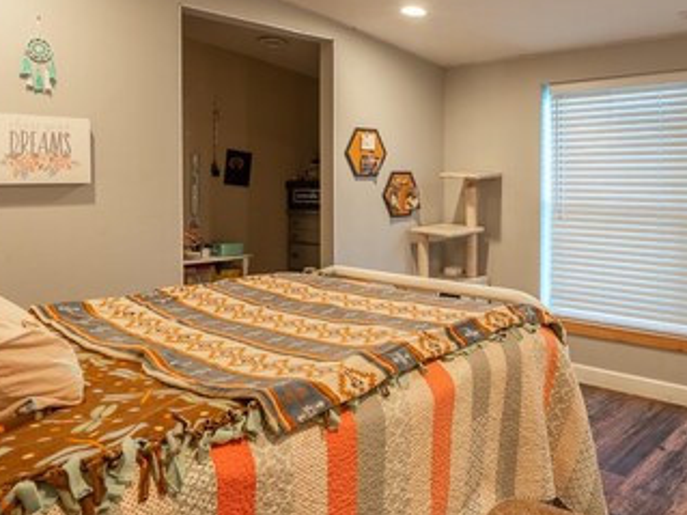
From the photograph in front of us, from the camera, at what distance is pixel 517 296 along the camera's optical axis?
2.08 meters

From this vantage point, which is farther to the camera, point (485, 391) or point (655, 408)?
point (655, 408)

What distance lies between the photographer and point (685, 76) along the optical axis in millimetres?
3000

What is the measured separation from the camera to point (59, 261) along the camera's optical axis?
2739 millimetres

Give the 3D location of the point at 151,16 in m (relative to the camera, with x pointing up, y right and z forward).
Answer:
(1.17, -0.88, 2.83)

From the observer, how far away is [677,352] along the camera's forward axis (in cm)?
328

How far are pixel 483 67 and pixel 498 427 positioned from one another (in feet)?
9.90

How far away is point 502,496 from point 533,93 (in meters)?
2.86

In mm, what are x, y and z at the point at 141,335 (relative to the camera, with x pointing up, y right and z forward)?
(-212, -562, 1848)

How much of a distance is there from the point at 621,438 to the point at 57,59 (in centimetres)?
326

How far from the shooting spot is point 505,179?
13.1 feet

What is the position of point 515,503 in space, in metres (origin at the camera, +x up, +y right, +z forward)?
(-0.72, 0.53, 1.70)

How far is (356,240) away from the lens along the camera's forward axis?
3.78 m

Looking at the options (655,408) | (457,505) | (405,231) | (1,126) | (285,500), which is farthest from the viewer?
(405,231)

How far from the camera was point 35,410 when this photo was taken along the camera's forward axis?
4.22ft

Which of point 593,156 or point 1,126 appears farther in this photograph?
point 593,156

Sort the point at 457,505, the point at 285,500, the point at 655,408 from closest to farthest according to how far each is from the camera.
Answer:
the point at 285,500 < the point at 457,505 < the point at 655,408

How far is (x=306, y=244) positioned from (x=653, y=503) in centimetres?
365

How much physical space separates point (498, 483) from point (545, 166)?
2603mm

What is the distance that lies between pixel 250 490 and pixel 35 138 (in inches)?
79.0

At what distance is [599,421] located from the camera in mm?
3159

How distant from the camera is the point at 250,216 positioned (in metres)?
5.25

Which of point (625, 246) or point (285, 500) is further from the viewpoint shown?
point (625, 246)
